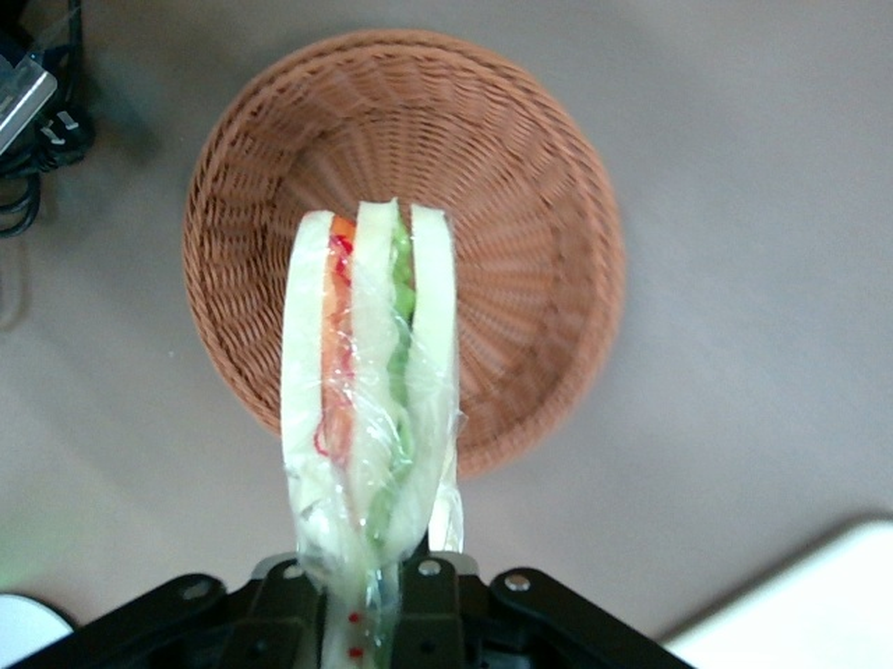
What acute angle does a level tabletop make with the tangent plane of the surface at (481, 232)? around 5 degrees
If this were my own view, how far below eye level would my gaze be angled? around 72 degrees
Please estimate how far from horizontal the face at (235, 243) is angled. around 58 degrees
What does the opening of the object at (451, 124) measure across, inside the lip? around 10 inches
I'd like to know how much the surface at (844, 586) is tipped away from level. around 2 degrees
